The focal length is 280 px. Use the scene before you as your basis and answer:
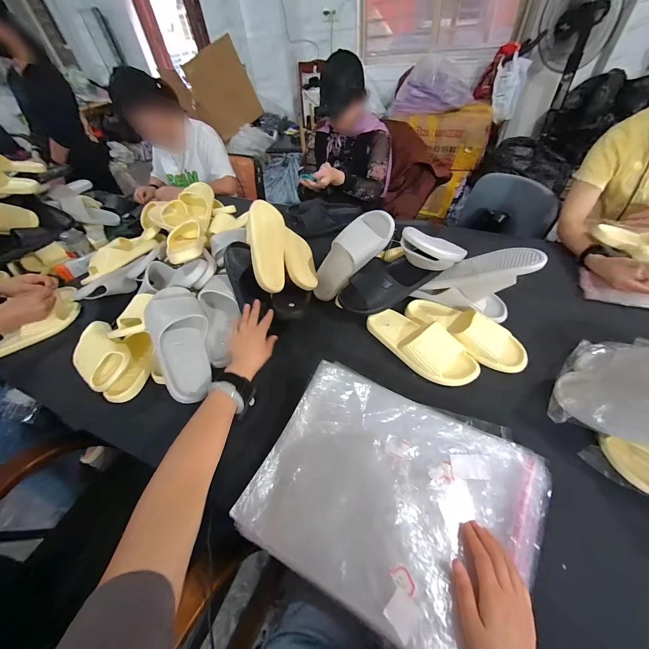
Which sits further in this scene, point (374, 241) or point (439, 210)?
point (439, 210)

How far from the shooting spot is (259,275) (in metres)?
0.635

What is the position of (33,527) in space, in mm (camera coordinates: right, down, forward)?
(-1175, 818, 1133)

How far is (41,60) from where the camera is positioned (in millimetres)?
1417

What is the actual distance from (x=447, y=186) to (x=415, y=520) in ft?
7.124

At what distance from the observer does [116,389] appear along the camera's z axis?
1.977 ft

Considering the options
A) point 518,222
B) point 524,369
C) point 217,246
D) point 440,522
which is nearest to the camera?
point 440,522

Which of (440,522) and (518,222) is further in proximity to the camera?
(518,222)

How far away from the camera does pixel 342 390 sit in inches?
20.30

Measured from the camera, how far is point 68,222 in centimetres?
123.5

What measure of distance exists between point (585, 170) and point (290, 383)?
1.063m

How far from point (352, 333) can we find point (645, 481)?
1.721 ft

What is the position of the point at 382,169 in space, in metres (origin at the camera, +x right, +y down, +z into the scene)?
(0.240, -0.646, 1.170)

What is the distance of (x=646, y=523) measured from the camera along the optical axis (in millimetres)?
420

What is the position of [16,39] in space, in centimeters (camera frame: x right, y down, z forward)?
(-147.0, -136.3, 134.2)

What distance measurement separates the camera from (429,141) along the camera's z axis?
2.053 metres

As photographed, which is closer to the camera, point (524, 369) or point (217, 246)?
point (524, 369)

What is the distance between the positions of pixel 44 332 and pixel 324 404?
0.806 meters

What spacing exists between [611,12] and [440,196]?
4.169 ft

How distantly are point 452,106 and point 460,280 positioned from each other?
1.905 m

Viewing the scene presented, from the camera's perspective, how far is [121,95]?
4.029ft

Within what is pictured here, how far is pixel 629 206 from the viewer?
2.679ft

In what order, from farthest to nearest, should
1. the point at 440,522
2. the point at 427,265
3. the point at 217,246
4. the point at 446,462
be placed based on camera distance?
the point at 217,246 → the point at 427,265 → the point at 446,462 → the point at 440,522
